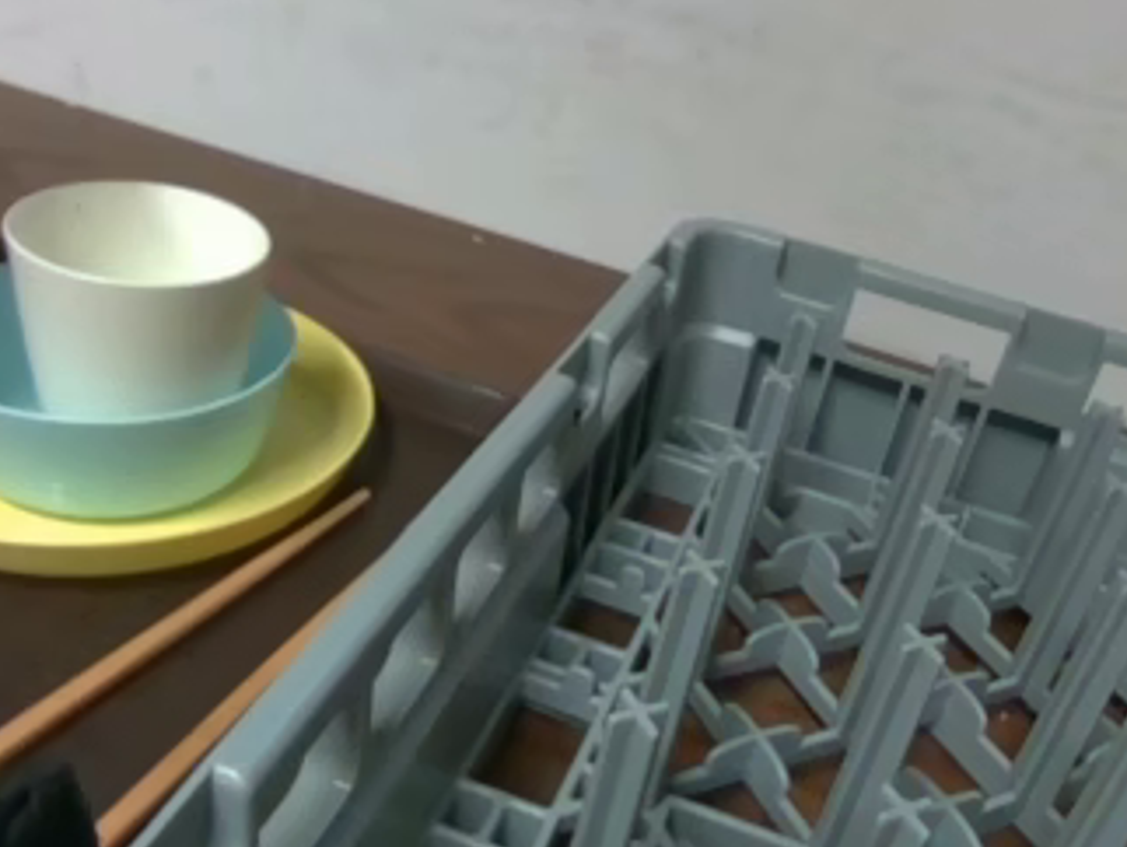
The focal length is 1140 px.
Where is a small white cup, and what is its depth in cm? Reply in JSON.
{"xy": [138, 253], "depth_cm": 36.9}
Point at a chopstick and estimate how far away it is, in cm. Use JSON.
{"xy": [68, 701], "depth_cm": 29.8}
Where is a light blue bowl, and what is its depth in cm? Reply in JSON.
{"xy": [85, 470], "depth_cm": 34.4}
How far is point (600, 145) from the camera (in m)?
0.61
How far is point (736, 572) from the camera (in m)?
0.39
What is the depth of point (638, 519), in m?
0.43
